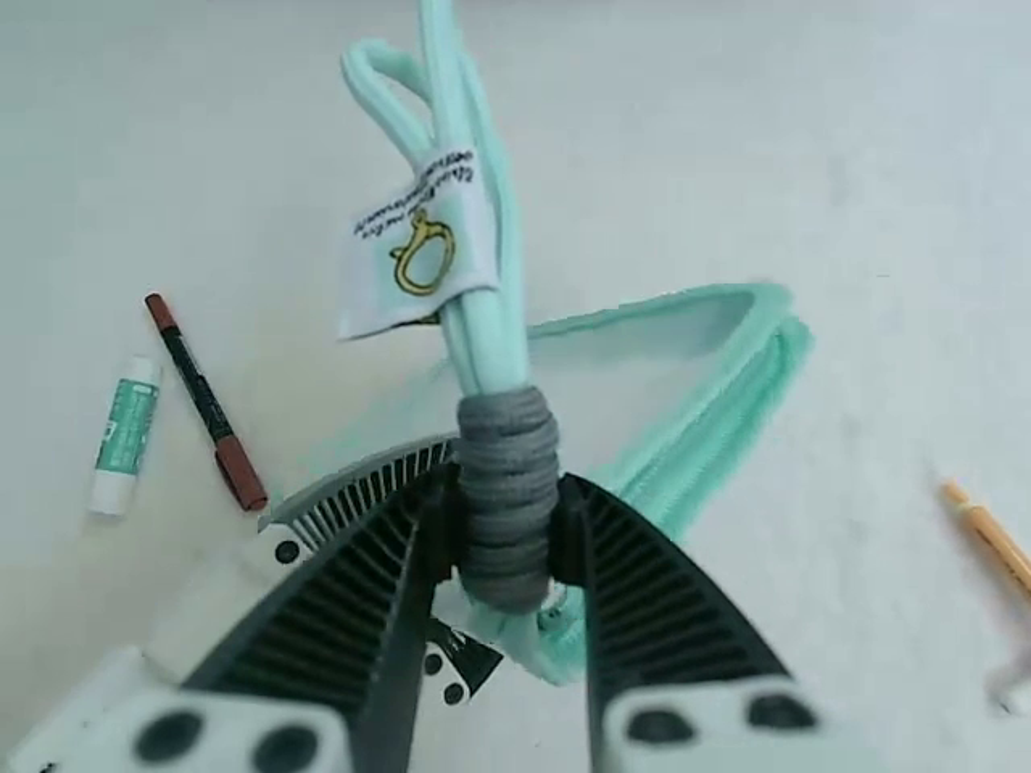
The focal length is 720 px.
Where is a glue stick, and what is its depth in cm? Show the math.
Position in the image: (123, 432)
Endpoints: (104, 517), (146, 358)
Size in pixels = √((146 - 104)² + (517 - 358)²) = 164 px
Actual size ≈ 8.1 cm
Distance = focal length · actual size / size in pixels = 720 · 8.1 / 164 = 35.6 cm
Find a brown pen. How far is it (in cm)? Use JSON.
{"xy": [202, 395], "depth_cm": 36.2}
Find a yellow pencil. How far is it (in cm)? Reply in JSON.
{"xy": [986, 546], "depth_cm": 31.0}
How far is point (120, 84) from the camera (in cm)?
42.7
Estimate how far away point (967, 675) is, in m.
0.30
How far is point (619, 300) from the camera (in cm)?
35.3
